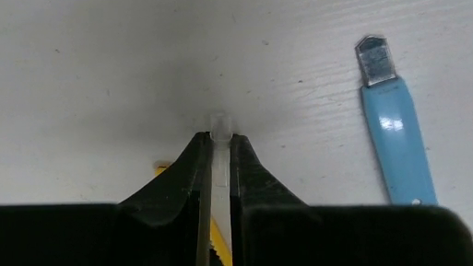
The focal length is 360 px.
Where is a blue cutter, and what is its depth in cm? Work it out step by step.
Position in the image: (388, 106)
Endpoints: (369, 128), (416, 116)
Size in the image = √((416 - 369)² + (128 - 116)²) = 49 px
Real size ≈ 1.8 cm
Depth = focal length · real size / size in the image = 360 · 1.8 / 49 = 13.2 cm
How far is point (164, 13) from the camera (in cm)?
13.0
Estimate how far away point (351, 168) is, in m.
0.157
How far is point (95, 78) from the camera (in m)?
0.143
